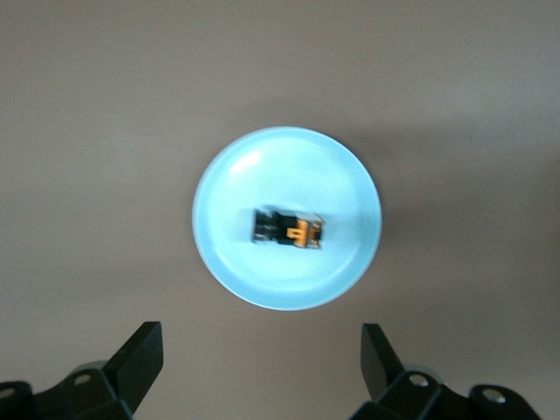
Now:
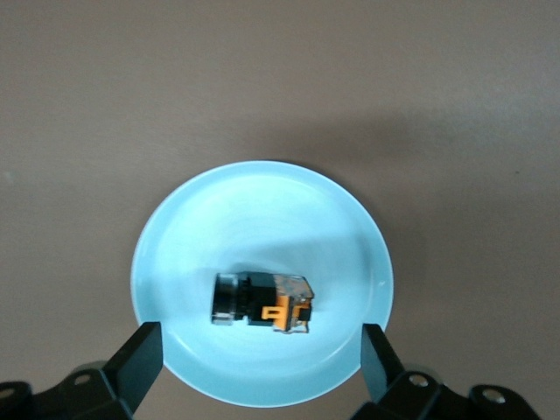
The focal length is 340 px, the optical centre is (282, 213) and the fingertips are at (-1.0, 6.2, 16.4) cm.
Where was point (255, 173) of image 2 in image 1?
[283, 137]
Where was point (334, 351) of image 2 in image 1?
[339, 267]
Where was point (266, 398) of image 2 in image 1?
[286, 302]
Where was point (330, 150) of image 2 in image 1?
[337, 121]
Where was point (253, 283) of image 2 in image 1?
[280, 214]
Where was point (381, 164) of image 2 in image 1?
[374, 132]
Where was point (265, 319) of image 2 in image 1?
[289, 238]
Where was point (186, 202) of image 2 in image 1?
[233, 158]
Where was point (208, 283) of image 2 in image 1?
[248, 215]
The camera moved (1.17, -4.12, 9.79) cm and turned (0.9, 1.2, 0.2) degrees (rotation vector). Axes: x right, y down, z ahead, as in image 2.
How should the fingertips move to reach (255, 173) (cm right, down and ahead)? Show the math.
Same point in image 1: (283, 137)
Lens distortion: small
With the camera's turn undone = (283, 137) rotated by (-0.9, -1.2, -0.2) degrees = (276, 143)
Shift in y = 143 - 173 = -30 px
Pixels from centre = 143 - 213 = -70 px
Depth = (focal length * move down - pixels from centre * move ahead) / shift = (340 * (-4.12) - (-70) * 9.79) / (-30) = (-1400.8 - (-685.3)) / (-30) = -715.5 / (-30) = 23.9 cm
Right of the camera = (x - centre x) * depth / focal length = (255 - 282) * 23.9 / 340 = -1.9 cm
Down from the camera = (y - centre y) * depth / focal length = (173 - 213) * 23.9 / 340 = -2.8 cm
Offset = (right, down, depth) - fingertips = (-1.9, -2.8, 23.9) - (-1.0, 6.2, 16.4) = (-0.9, -9.0, 7.5) cm
Would the fingertips close on that exact spot? no
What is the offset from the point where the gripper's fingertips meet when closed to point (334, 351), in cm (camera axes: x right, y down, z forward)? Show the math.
Same point in image 1: (339, 267)
Lens distortion: small
With the camera's turn undone = (339, 267) rotated by (-0.9, -1.2, -0.2) degrees = (332, 272)
Shift in y = 272 - 351 = -79 px
Pixels from centre = 272 - 213 = 59 px
Depth = (focal length * move down - pixels from centre * move ahead) / shift = (340 * (-4.12) - 59 * 9.79) / (-79) = (-1400.8 - 577.61) / (-79) = -1978.41 / (-79) = 25.0 cm
Right of the camera = (x - centre x) * depth / focal length = (334 - 282) * 25.0 / 340 = 3.8 cm
Down from the camera = (y - centre y) * depth / focal length = (351 - 213) * 25.0 / 340 = 10.1 cm
Offset = (right, down, depth) - fingertips = (3.8, 10.1, 25.0) - (-1.0, 6.2, 16.4) = (4.8, 3.9, 8.6) cm
Would the fingertips close on that exact spot? no
